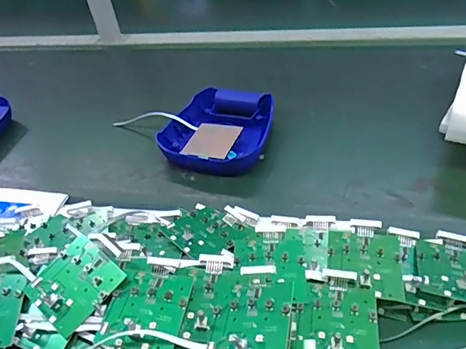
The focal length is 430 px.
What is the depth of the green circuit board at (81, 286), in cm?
42.7
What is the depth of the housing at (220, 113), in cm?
69.8
